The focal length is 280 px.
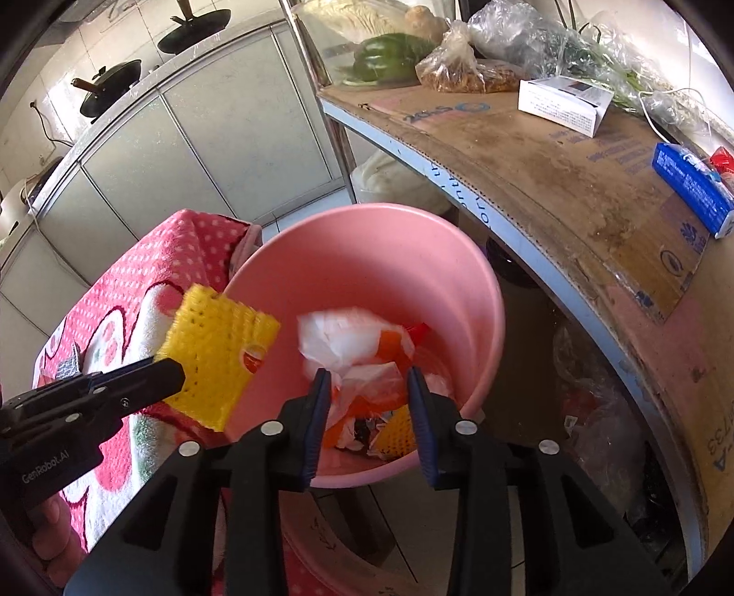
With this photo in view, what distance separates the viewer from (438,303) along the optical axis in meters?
0.284

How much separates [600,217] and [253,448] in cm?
16.8

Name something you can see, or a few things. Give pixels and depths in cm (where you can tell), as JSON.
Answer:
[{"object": "pink plastic bucket", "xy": [367, 257], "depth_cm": 27.7}, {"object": "blue packet", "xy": [693, 193]}, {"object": "cardboard-topped shelf", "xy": [551, 151], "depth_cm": 13.2}, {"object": "white box", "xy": [564, 101], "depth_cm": 12.5}]

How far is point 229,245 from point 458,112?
0.277 meters

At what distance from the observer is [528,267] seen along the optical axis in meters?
0.151

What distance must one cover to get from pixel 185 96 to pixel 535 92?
3.064ft

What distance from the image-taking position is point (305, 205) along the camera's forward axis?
1049mm

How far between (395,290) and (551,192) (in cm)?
20.2

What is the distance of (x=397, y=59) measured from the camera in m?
0.251

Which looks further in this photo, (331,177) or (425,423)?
(331,177)

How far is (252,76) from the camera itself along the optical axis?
61.0cm

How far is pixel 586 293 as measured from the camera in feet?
0.315

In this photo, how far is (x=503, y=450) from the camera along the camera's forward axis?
0.065 metres

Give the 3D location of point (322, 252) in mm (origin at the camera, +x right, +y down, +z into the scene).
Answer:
(-44, -48, 270)

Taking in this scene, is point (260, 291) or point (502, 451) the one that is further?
point (260, 291)

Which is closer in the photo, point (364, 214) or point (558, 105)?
point (558, 105)

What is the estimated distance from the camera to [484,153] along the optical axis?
0.146m

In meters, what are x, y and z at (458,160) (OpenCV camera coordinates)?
(0.057, -0.089, 0.156)
